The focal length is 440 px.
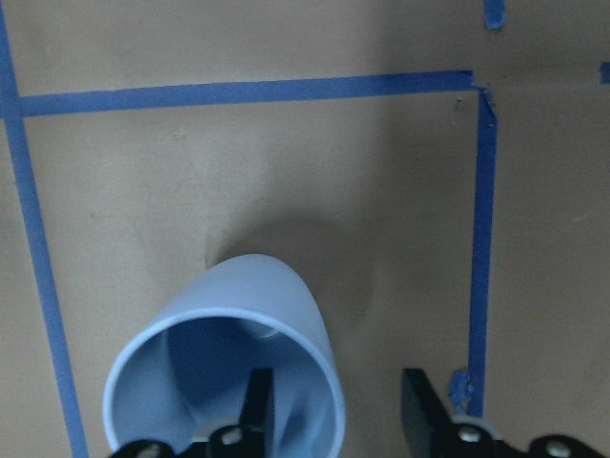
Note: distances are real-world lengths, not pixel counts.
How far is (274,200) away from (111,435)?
0.13m

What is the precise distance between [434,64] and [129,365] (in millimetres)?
188

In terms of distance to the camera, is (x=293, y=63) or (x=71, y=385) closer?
(x=293, y=63)

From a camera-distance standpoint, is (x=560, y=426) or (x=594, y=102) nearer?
(x=594, y=102)

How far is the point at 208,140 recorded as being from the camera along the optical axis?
8.80 inches

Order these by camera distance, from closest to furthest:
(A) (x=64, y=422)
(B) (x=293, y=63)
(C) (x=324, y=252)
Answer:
(B) (x=293, y=63), (C) (x=324, y=252), (A) (x=64, y=422)

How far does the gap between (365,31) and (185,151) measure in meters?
0.11

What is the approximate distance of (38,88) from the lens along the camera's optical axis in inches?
8.53

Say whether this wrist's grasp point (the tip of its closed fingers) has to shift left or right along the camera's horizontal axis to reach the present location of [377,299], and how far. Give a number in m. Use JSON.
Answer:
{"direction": "right", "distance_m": 0.026}

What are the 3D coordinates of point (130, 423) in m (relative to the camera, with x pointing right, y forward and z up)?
(-0.062, 0.153, -0.068)

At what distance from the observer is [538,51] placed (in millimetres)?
214

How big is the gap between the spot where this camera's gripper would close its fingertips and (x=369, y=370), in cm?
10.1

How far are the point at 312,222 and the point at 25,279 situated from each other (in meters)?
0.16

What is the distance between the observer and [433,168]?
228 mm

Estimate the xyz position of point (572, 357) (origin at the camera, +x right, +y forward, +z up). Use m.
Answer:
(0.152, 0.255, -0.075)

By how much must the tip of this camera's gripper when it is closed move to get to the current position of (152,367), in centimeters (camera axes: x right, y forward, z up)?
(-7.4, 1.4, 0.3)

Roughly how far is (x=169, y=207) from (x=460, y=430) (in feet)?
0.58

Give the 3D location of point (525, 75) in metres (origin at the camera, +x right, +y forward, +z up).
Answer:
(0.107, 0.217, 0.075)

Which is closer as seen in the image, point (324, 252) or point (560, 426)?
point (324, 252)

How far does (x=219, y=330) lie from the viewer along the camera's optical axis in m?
0.24

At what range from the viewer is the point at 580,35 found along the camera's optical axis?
0.21m

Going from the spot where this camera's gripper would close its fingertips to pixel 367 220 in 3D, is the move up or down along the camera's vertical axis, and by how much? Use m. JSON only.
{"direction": "up", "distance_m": 0.062}

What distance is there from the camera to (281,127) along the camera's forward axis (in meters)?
0.22

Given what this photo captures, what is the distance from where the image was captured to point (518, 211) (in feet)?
0.77

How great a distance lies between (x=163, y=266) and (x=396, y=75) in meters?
0.16

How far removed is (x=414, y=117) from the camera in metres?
0.22

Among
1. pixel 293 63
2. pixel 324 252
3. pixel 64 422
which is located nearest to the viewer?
pixel 293 63
